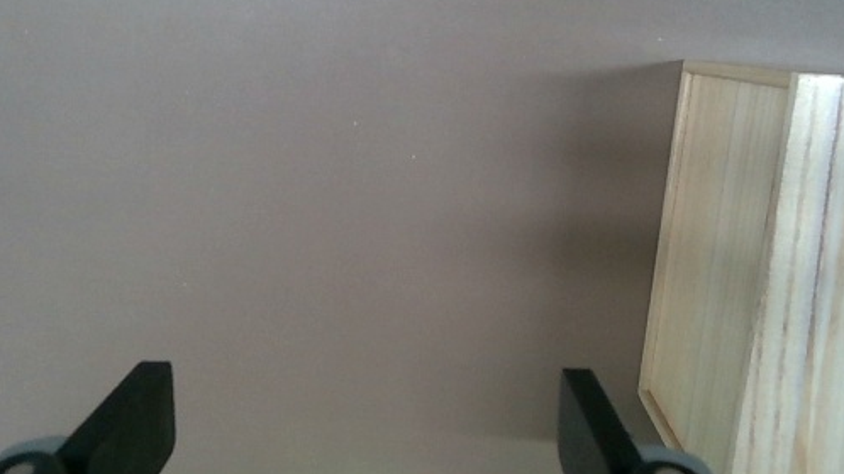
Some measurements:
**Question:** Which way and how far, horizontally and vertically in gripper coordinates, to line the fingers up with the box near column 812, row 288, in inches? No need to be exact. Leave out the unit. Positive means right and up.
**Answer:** +11, -2

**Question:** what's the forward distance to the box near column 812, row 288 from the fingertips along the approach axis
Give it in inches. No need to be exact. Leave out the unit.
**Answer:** 11

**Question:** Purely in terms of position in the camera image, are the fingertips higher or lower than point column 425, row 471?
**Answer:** higher

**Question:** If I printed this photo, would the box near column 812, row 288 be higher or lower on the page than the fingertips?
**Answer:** higher

